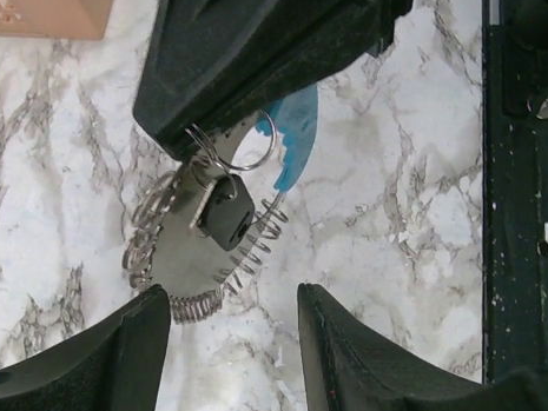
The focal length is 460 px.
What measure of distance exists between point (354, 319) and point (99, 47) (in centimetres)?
50.5

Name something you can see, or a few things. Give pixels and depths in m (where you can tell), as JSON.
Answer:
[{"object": "small silver split ring", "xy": [253, 144]}, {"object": "white marble-patterned tabletop", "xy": [15, 184], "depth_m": 0.465}]

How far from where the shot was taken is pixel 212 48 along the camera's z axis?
12.4 centimetres

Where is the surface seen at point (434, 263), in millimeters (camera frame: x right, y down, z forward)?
(148, 54, 430)

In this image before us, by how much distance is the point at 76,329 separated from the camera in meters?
0.414

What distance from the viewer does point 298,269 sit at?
1.410 ft

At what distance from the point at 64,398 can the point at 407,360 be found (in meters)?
0.058

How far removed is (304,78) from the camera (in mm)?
144

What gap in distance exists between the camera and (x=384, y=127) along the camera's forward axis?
18.79 inches

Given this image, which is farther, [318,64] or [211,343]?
[211,343]

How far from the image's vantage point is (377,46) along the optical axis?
0.173 meters

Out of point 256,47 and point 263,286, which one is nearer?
point 256,47

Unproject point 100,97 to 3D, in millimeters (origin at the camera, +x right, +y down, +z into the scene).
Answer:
(-187, -116, 497)

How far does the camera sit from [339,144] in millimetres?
472

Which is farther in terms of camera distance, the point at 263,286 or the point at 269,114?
the point at 263,286

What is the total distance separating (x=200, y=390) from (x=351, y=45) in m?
0.337

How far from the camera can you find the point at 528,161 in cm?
46.3

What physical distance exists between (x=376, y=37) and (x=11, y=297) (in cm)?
41.7
